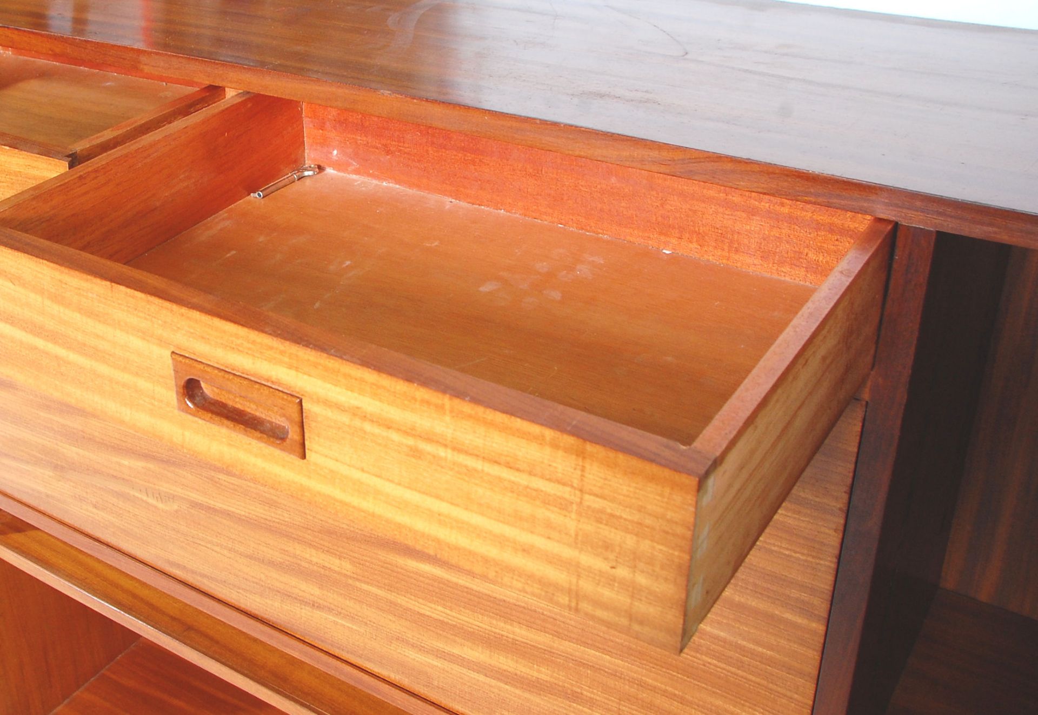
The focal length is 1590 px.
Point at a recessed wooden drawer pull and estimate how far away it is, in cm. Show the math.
Pixel: (240, 405)
Edge pixels: (173, 373), (302, 434)
Size in the image = sqrt((302 - 173)^2 + (434 - 373)^2) = 143 px
Actual size ≈ 8.5 cm
Depth = focal length * actual size / size in the image = 1590 * 8.5 / 143 = 94.5 cm
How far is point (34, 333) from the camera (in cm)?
101.7
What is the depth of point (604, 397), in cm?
98.7
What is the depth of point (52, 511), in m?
1.292
